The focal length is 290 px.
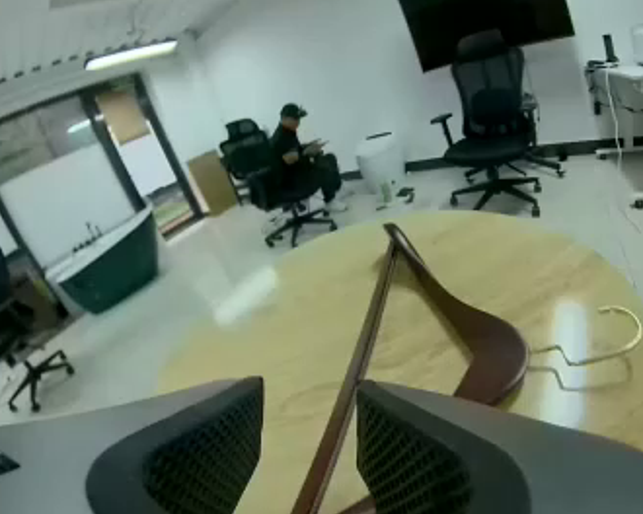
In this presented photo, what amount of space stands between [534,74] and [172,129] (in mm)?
5426

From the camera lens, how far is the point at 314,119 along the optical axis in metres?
3.924

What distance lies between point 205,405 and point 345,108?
4047 mm

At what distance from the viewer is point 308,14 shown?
3108 mm

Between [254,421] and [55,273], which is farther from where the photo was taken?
[55,273]

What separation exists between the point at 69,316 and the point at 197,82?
4.389 meters

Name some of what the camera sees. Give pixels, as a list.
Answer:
- hanger (460, 322)
- metal hook (638, 335)

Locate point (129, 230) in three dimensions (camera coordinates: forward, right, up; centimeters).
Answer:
(317.2, -231.7, 29.4)

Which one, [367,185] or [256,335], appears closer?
[256,335]

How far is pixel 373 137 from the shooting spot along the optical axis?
3428 millimetres

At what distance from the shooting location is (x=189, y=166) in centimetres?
484.5

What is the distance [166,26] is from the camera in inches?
137.63

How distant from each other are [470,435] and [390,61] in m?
3.783

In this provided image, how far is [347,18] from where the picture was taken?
291.2 centimetres

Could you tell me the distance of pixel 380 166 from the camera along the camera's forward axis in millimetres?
3117

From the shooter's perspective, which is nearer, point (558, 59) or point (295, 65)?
point (558, 59)

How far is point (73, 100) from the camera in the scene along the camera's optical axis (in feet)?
11.607

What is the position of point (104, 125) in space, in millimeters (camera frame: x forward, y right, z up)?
(3990, -3660, 2174)
